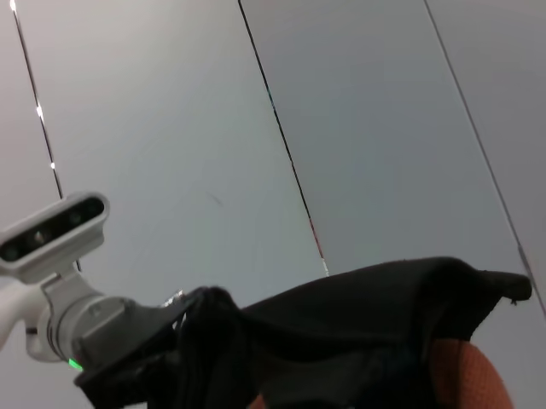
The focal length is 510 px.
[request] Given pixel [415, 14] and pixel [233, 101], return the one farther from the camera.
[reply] Pixel [233, 101] is further.
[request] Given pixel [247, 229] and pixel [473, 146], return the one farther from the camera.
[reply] Pixel [247, 229] is further.
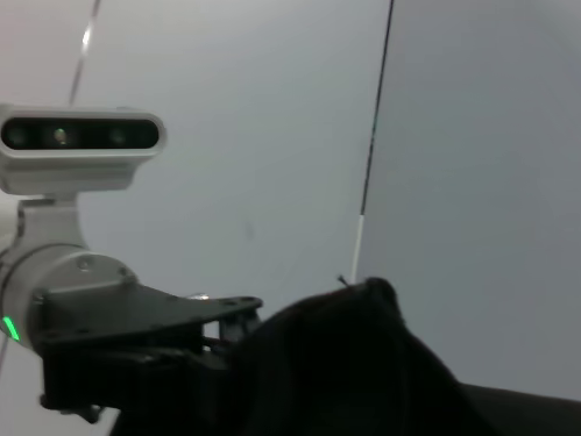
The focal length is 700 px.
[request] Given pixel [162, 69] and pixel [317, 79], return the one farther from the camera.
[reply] Pixel [317, 79] is further.
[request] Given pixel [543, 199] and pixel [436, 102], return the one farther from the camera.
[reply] Pixel [436, 102] is further.
